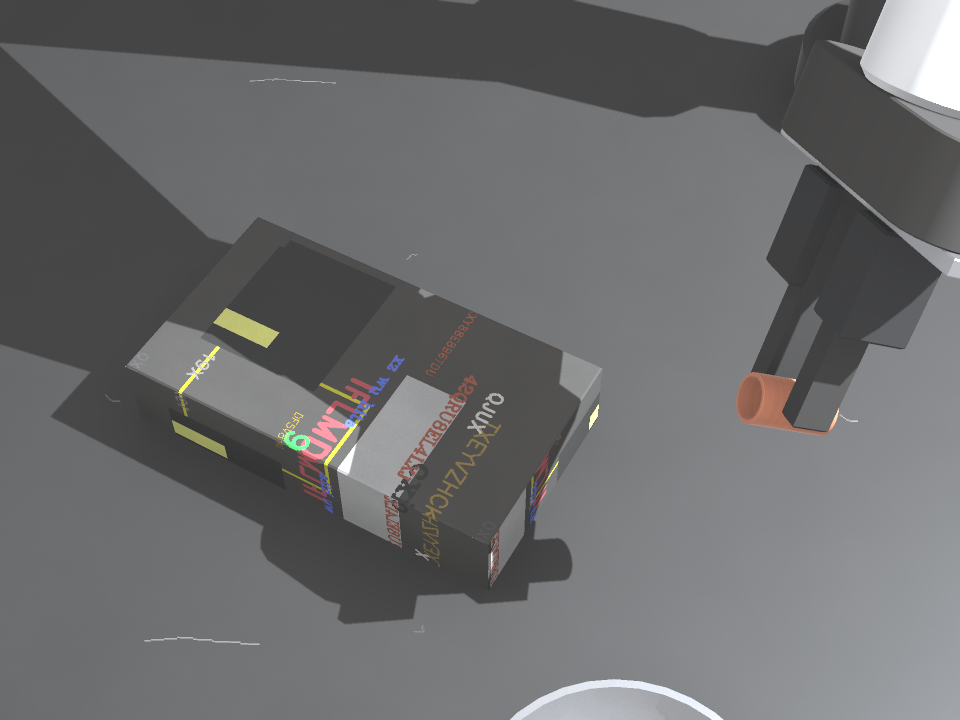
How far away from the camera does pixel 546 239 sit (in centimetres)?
71.7

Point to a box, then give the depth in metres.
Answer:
(369,398), 0.612 metres

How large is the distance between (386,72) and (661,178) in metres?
0.16

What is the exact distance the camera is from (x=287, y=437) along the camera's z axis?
600 mm

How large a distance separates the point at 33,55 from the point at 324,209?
200mm

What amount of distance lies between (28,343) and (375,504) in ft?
0.64

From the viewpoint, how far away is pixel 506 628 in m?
0.59

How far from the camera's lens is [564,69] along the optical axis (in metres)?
0.79

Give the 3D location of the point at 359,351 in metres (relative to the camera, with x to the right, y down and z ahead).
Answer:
(-0.051, -0.004, 0.627)

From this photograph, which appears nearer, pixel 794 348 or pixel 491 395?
pixel 794 348

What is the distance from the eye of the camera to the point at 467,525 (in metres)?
0.57

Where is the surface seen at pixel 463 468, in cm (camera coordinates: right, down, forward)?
(-0.7, 4.3, 59.1)

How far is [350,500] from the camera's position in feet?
1.98

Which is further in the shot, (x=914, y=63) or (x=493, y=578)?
(x=493, y=578)

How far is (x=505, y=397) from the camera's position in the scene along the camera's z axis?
612 mm

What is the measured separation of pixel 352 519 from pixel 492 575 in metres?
0.07

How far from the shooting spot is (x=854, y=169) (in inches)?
18.63
